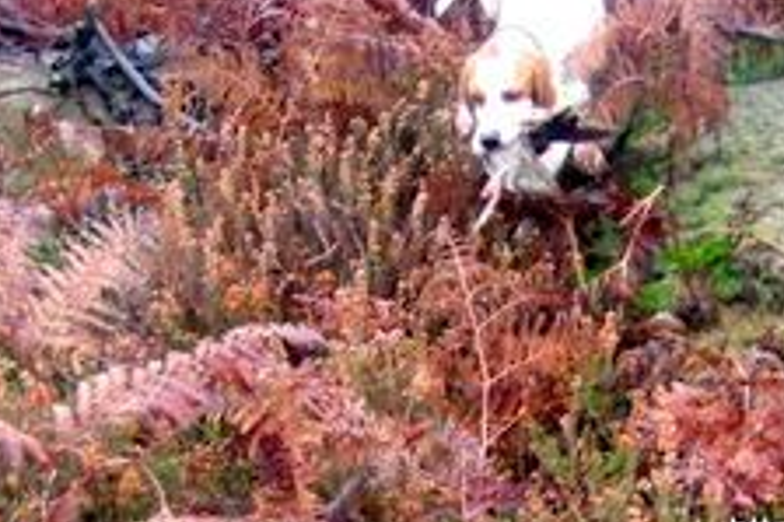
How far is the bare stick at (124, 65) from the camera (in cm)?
480.1
